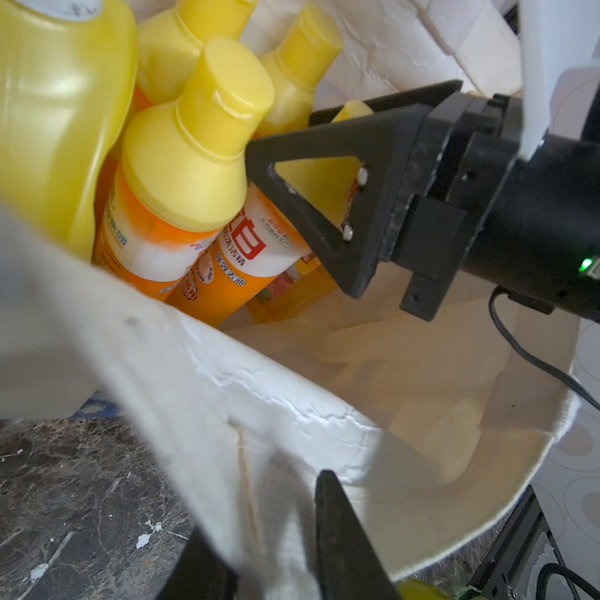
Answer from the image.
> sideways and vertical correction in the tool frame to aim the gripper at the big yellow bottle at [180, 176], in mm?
Move 35 mm to the left and 70 mm up.
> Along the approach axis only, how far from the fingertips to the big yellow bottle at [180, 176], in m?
0.07 m from the fingertips.
